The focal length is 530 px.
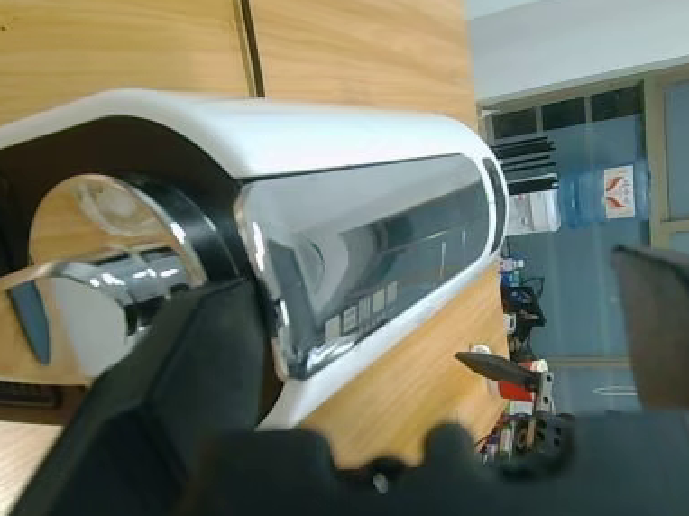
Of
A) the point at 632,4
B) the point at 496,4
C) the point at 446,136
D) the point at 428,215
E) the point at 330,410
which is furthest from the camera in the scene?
the point at 496,4

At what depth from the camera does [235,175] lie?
0.430 ft

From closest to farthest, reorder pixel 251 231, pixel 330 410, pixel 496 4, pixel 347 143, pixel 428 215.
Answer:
pixel 251 231, pixel 347 143, pixel 428 215, pixel 330 410, pixel 496 4

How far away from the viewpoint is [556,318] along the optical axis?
2.484m

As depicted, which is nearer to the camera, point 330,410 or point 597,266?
point 330,410

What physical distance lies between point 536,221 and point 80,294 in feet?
7.484

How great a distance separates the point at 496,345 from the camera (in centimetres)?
97.6

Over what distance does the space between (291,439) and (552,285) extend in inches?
103.03

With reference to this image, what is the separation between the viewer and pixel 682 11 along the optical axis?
1820 mm

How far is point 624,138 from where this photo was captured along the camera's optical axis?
7.123ft

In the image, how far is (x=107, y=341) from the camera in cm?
13.0

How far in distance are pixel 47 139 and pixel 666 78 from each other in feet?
7.902

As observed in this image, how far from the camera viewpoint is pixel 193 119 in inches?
5.37

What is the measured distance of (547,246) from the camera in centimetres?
244.7

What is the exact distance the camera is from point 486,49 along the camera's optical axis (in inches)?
87.12

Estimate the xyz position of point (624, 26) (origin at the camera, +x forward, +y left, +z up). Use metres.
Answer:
(1.927, -1.026, 0.854)

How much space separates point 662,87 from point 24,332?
243.8 cm

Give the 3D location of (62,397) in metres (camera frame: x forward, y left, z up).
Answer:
(0.189, 0.092, -0.047)

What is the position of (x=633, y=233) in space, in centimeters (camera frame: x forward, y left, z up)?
(223.8, -127.7, 11.7)

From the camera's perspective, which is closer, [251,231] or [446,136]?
[251,231]

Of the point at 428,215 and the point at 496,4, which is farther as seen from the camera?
the point at 496,4

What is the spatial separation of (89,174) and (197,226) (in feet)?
0.129

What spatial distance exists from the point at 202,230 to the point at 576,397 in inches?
108.58
